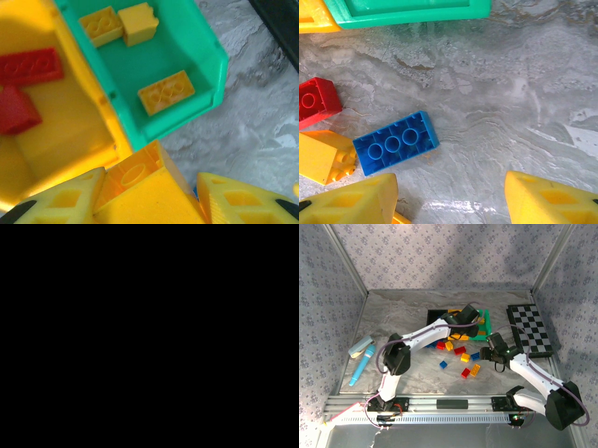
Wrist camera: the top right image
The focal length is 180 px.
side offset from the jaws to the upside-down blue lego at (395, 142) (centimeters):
left: 4.6
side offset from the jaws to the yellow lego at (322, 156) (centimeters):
left: 10.2
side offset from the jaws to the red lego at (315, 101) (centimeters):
left: 11.6
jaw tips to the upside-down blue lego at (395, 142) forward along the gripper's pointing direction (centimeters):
5.9
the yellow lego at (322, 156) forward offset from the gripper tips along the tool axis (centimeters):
4.7
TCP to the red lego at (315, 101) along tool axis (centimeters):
7.7
